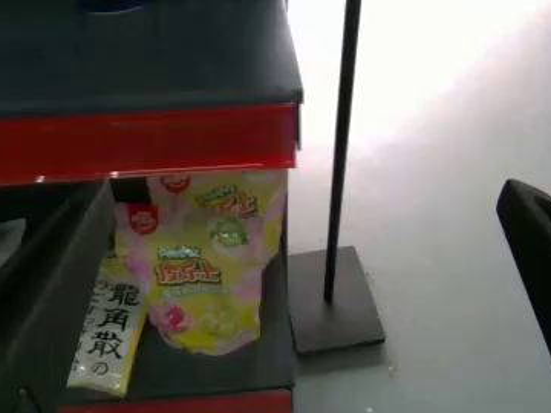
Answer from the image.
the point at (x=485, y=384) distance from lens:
1.2 m
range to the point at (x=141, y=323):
0.7 m
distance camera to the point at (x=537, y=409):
1.1 m
